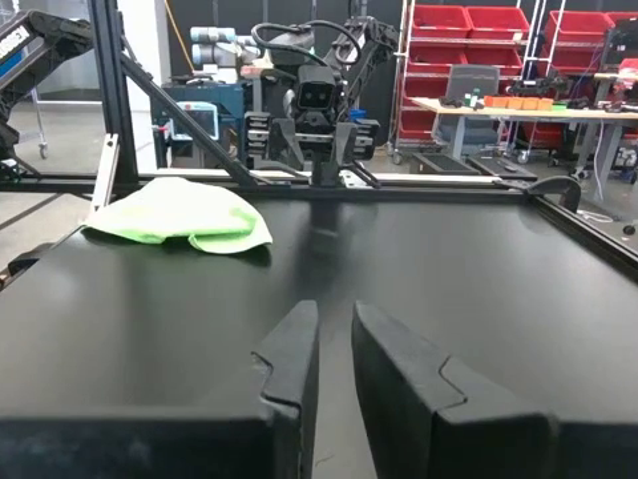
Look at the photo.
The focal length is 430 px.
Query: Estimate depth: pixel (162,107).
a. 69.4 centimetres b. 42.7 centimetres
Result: a.
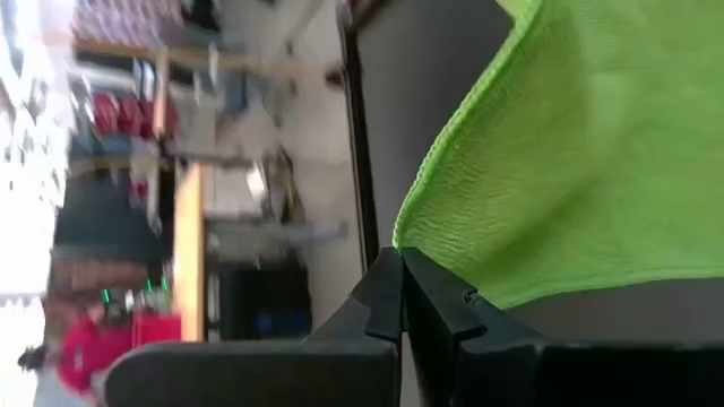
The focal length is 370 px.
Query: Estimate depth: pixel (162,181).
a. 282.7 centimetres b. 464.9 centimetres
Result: a.
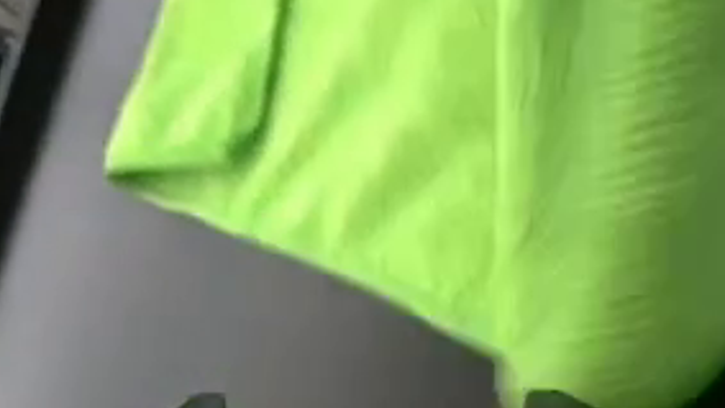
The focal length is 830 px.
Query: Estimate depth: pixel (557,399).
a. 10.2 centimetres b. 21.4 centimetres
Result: a.
